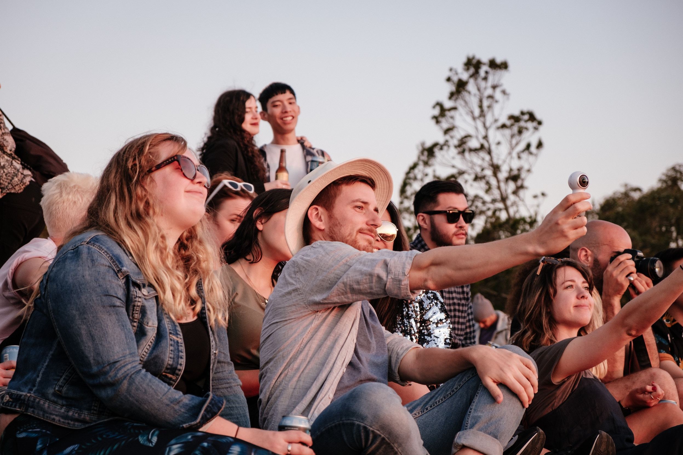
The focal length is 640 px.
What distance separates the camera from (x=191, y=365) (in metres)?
2.68

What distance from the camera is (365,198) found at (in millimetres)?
3385

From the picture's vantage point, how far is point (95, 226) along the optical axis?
2670mm

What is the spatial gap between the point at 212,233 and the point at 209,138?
319 cm

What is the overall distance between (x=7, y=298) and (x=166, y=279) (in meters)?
1.92

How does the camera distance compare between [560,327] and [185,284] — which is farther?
[560,327]

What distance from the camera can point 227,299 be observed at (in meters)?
3.35

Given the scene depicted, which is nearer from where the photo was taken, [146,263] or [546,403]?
[146,263]

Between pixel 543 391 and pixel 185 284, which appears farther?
pixel 543 391

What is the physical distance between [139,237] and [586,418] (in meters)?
2.65

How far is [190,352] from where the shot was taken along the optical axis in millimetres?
2682

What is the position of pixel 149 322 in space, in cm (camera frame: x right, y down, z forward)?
(-74, 36, 246)

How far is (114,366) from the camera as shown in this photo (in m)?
2.22

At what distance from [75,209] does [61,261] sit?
1963mm

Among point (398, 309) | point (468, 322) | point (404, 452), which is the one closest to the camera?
point (404, 452)

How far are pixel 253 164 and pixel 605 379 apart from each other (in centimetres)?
364

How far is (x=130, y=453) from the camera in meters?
2.08

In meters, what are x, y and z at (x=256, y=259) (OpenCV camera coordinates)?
(-0.58, 0.21, 4.33)

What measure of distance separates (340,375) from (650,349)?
3111 millimetres

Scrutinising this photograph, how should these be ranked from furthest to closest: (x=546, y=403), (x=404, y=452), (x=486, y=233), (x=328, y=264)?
(x=486, y=233) > (x=546, y=403) > (x=328, y=264) > (x=404, y=452)

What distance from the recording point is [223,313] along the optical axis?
10.2ft

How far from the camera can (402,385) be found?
329cm

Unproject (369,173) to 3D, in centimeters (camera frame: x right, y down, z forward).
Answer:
(16, -30, 363)
